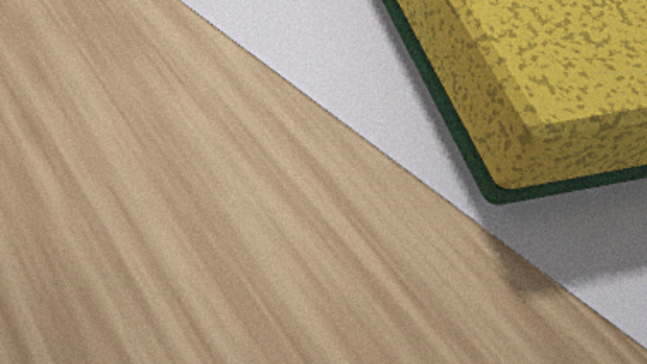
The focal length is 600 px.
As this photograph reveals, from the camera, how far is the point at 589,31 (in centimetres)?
13.8

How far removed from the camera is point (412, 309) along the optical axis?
0.129 meters

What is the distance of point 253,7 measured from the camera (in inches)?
6.78

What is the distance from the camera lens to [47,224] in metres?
0.127

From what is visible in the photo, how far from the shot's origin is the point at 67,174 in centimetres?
13.5

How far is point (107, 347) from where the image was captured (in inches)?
4.54

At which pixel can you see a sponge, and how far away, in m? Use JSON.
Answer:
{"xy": [560, 28], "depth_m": 0.138}
